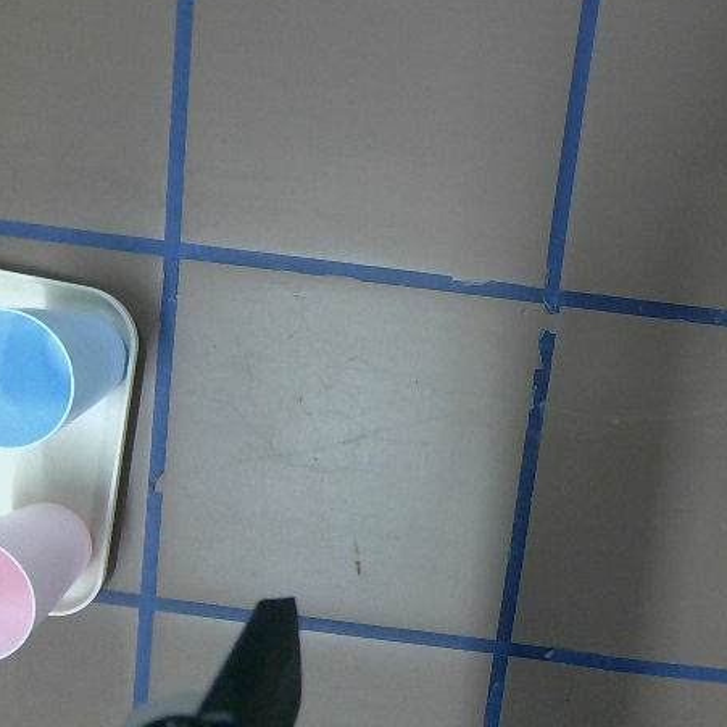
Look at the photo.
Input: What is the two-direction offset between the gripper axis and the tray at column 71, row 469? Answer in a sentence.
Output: It's 0.273 m left and 0.063 m down.
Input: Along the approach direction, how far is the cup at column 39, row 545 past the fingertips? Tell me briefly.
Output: Around 0.269 m to go.
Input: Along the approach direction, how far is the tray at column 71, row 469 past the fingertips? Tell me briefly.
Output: Around 0.322 m to go.
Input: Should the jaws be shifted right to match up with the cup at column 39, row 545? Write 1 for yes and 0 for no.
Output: 0
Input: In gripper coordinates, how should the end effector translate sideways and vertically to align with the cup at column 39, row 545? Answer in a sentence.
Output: You'd move 0.266 m left and 0.093 m down.
